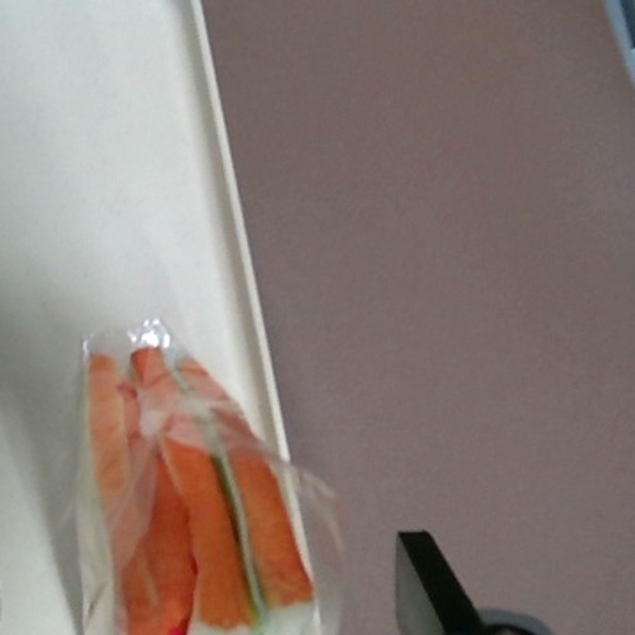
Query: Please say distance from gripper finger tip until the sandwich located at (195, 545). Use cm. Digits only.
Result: 0.7
